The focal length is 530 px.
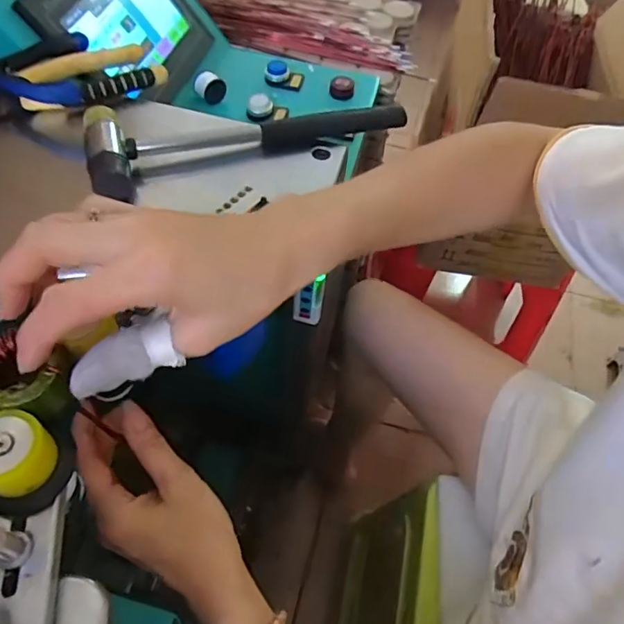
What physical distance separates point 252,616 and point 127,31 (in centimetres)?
54.1

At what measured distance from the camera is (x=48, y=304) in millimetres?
230

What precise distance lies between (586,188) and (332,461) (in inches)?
31.46

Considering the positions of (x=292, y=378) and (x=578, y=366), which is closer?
(x=292, y=378)

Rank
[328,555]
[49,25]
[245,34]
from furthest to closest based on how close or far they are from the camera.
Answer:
[328,555]
[245,34]
[49,25]

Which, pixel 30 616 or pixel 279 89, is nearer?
pixel 30 616

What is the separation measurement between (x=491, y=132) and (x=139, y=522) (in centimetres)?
34.1

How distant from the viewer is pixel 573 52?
0.796 meters

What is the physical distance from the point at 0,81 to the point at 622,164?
0.447 m

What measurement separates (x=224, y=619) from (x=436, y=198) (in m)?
0.291

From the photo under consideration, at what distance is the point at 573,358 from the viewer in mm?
1268

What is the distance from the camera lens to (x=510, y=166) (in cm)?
35.9

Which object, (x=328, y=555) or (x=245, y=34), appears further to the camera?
(x=328, y=555)

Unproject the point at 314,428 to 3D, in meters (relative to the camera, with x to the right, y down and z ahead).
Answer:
(0.005, 0.223, 1.014)

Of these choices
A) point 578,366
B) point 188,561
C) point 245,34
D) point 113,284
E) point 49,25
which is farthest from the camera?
point 578,366

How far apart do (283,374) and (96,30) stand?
0.620 m

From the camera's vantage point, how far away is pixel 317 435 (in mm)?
1014

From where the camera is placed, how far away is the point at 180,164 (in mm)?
428

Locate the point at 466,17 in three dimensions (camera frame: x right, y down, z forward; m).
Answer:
(0.253, -0.484, 0.868)

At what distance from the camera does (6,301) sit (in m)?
0.252

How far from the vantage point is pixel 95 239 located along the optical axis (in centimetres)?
24.2

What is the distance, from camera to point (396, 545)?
3.152 ft

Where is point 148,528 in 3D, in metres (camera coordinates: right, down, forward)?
(-0.099, 0.131, 0.319)
